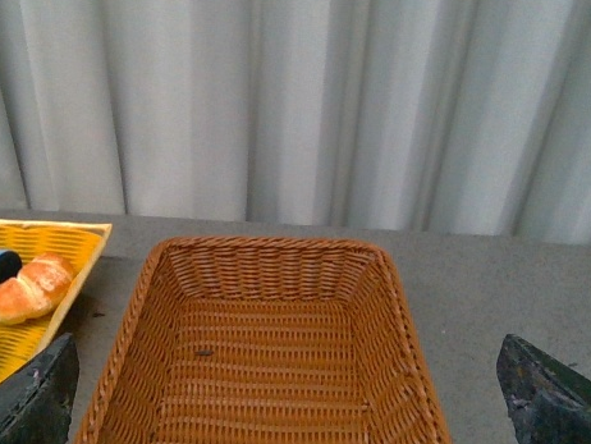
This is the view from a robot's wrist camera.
Input: What up/down adjustment of the end effector, in its own frame, centers it on the brown basket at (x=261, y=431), in meters?
Output: 0.262 meters down
